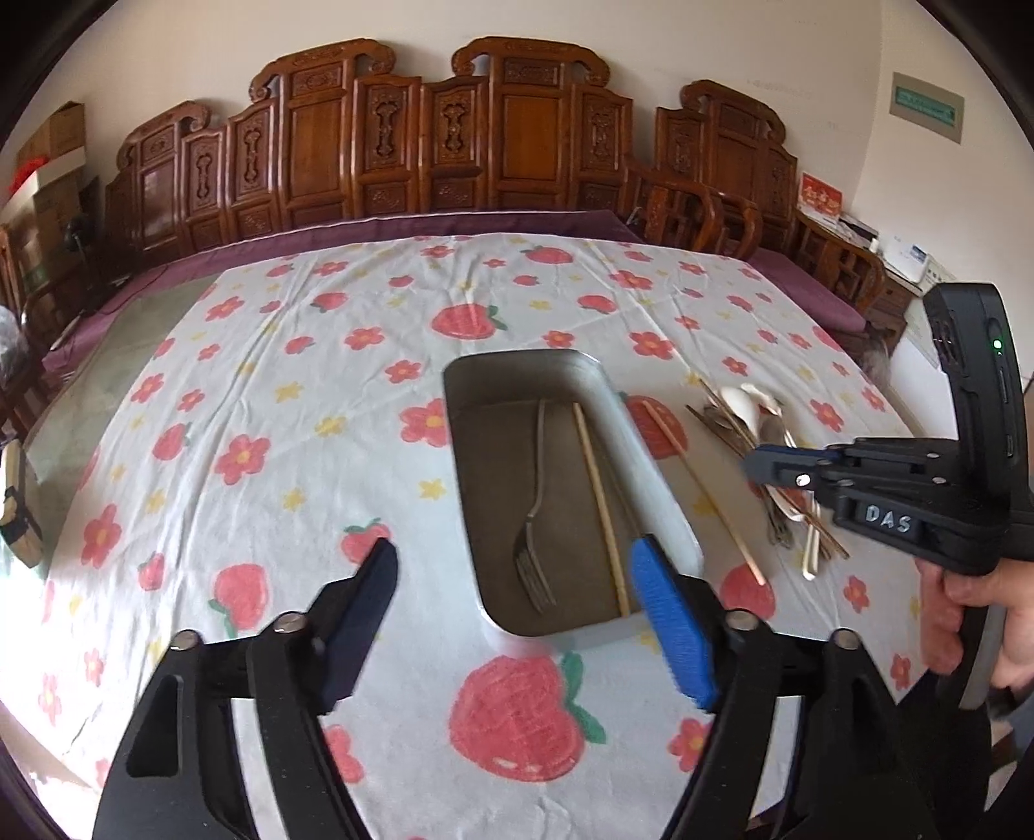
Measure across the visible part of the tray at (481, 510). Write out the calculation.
Physical size ≈ 13.2 cm
Edge pixels: (461, 505), (655, 465)
Size in pixels = √((655 − 461)² + (505 − 465)²) = 198 px
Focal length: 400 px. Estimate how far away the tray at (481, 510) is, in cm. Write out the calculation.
Distance from the camera = focal length × physical size / size in pixels = 400 × 13.2 / 198 = 26.7 cm
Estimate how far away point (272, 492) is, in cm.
26.1
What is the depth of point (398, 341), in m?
0.397
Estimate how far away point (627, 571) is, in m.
0.241
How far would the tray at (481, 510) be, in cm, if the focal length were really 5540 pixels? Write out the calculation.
Distance from the camera = focal length × physical size / size in pixels = 5540 × 13.2 / 198 = 369.3 cm
